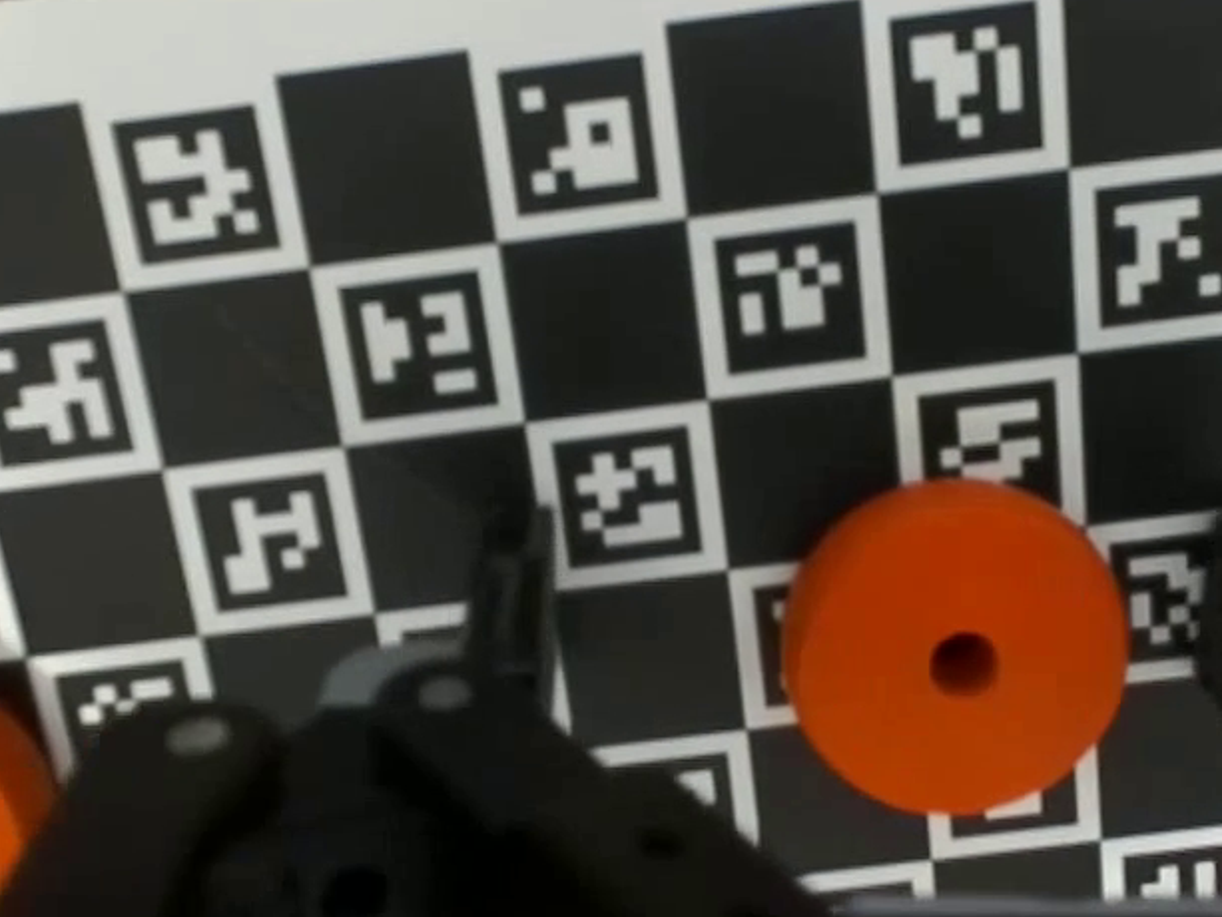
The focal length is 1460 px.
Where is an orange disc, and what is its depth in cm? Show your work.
Location: (951, 654)
Opposite edges: (792, 702), (1117, 588)
Apparent size = sqrt((1117 - 792)^2 + (702 - 588)^2) = 344 px
Physical size ≈ 3.6 cm
Depth = focal length * physical size / apparent size = 1460 * 3.6 / 344 = 15.3 cm
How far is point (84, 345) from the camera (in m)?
0.16
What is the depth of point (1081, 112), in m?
0.15
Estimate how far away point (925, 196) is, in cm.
15.3
